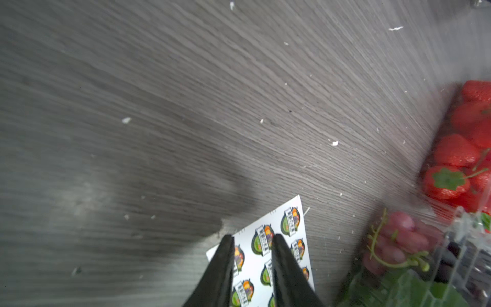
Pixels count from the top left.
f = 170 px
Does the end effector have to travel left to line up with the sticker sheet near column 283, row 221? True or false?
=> false
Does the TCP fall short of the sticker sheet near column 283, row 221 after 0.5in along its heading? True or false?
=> true
